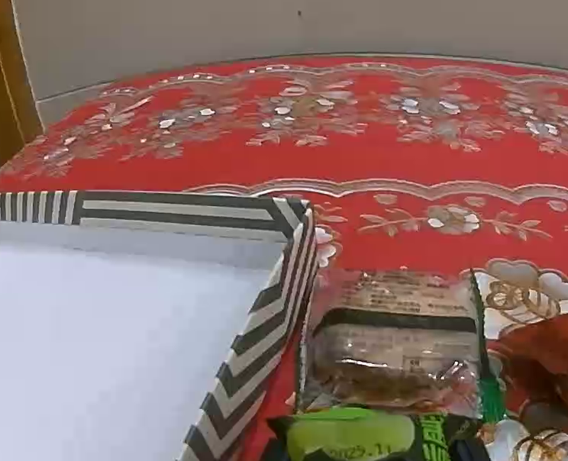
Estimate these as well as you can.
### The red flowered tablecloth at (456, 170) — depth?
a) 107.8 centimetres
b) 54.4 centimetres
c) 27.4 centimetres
c

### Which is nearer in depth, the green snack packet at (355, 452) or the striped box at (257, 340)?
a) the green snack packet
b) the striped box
a

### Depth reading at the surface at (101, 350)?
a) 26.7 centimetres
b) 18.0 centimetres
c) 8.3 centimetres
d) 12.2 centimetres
b

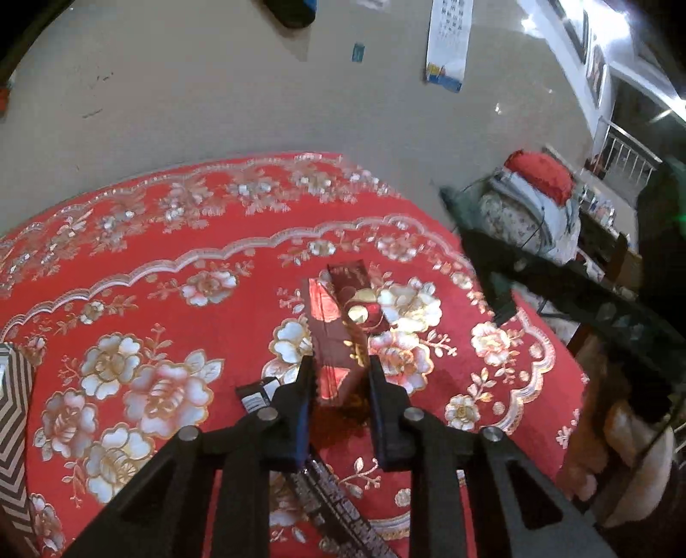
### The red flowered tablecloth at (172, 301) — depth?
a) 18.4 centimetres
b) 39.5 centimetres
a

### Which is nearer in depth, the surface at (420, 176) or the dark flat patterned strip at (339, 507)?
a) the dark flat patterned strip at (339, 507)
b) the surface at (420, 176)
a

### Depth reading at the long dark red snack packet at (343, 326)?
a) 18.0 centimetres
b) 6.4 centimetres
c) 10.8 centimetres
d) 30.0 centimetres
c

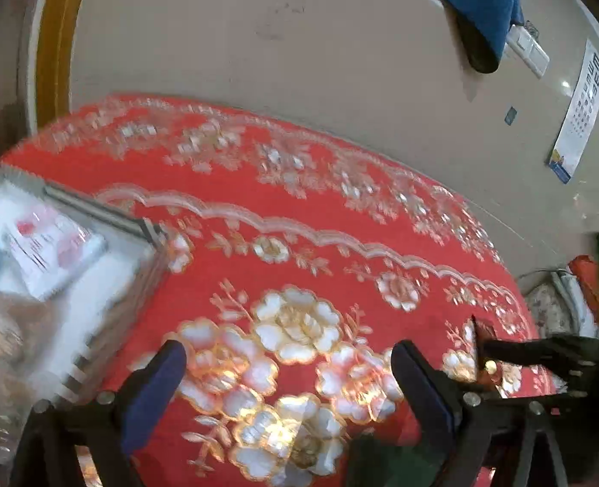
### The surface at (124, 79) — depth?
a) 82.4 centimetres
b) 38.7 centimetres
b

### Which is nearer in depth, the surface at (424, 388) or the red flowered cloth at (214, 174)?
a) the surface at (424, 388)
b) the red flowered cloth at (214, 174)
a

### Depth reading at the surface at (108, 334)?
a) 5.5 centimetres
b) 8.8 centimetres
b

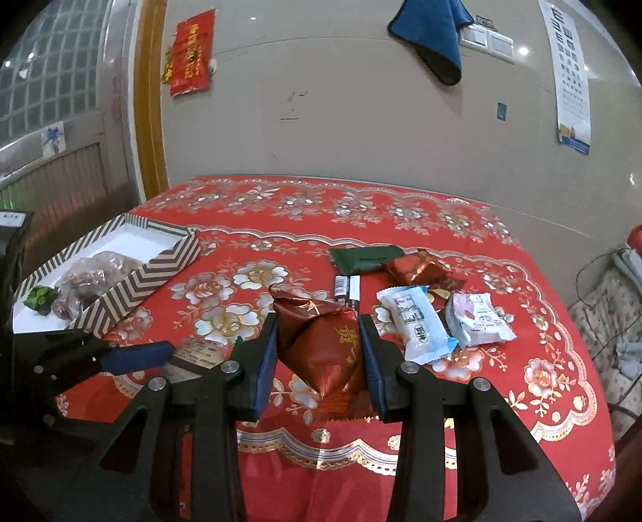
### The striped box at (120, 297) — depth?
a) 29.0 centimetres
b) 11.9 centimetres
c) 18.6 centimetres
c

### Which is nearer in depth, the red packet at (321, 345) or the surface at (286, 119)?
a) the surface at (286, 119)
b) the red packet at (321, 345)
b

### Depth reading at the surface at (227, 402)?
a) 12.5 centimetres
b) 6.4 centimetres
b

